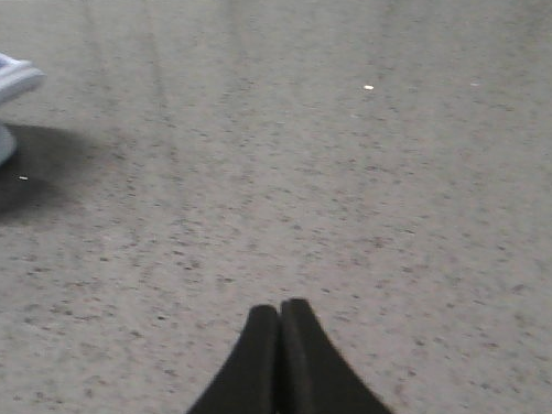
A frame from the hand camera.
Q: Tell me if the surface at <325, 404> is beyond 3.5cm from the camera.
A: Yep.
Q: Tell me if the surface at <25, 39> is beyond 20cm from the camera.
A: Yep.
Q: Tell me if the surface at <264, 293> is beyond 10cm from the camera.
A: Yep.
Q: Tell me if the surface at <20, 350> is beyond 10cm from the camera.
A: Yep.
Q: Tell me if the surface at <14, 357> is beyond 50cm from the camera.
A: Nope.
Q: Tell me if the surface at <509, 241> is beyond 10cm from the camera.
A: Yep.
